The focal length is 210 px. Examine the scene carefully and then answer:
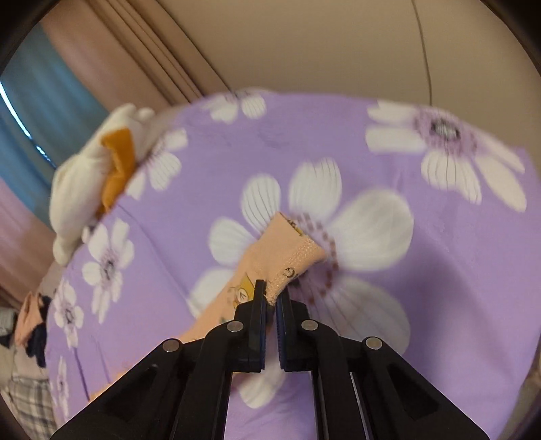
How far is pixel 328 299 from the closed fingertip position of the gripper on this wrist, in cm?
6.6

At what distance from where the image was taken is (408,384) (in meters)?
0.04

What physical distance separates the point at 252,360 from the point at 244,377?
0.13 m

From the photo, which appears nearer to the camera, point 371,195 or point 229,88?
point 371,195

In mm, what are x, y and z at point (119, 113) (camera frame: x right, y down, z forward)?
(-399, -317, 378)

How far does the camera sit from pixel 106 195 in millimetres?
423

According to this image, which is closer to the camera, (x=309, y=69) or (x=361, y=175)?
(x=361, y=175)

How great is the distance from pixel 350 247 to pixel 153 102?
125.9 centimetres

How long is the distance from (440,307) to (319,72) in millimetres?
864

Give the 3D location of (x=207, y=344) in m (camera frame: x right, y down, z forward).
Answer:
(-0.023, 0.040, 0.066)

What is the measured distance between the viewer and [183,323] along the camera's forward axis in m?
0.22

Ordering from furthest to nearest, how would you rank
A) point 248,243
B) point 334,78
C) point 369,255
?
point 334,78
point 248,243
point 369,255

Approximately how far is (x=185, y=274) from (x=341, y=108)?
1.179 ft

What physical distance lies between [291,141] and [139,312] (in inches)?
14.55

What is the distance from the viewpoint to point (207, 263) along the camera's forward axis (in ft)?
0.85

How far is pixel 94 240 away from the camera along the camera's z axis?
41.0cm

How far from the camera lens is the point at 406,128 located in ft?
0.69

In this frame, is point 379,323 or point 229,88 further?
point 229,88

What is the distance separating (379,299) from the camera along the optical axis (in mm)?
146

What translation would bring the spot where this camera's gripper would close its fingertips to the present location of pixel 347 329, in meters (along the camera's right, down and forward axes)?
(0.061, 0.041, 0.017)

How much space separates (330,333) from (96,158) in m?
0.58

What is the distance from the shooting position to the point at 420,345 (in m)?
0.11

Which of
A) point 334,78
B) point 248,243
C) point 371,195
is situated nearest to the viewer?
point 371,195

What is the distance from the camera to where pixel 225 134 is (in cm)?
41.4

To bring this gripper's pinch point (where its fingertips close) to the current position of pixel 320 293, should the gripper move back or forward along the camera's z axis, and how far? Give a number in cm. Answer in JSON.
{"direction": "forward", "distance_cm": 4.6}

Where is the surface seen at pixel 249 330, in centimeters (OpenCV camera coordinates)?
(-0.8, 3.9, 7.7)

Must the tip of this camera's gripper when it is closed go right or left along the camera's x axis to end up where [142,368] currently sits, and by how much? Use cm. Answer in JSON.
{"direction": "left", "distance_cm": 4.4}
